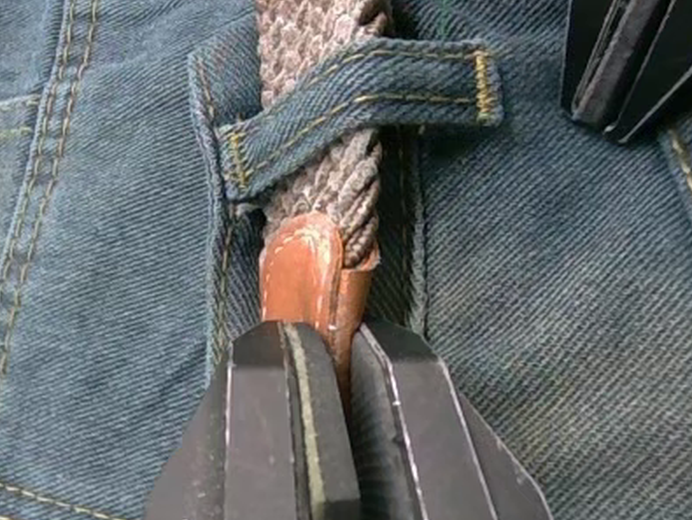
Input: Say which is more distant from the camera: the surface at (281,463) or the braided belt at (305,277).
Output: the braided belt at (305,277)
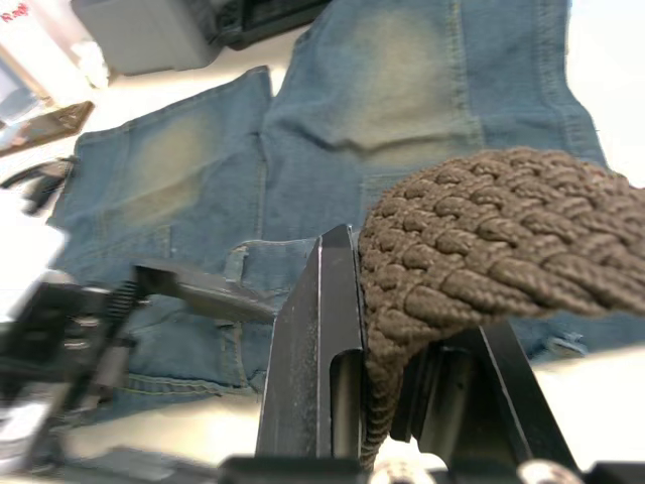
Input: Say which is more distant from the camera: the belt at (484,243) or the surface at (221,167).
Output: the surface at (221,167)
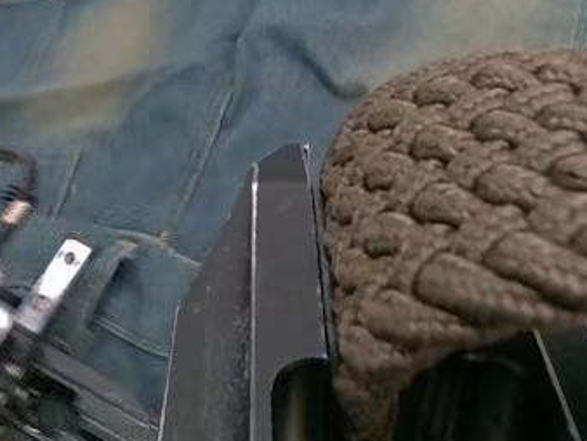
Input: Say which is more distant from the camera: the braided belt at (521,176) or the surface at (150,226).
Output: the surface at (150,226)
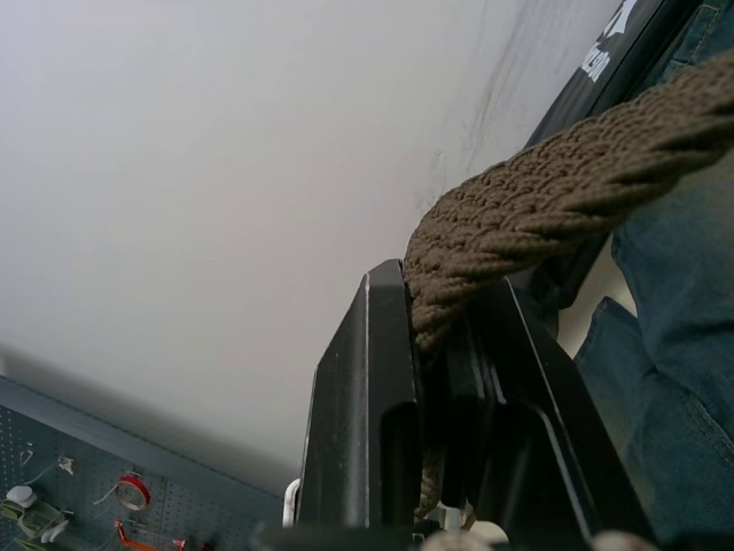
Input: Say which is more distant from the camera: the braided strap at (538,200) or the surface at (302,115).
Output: the surface at (302,115)
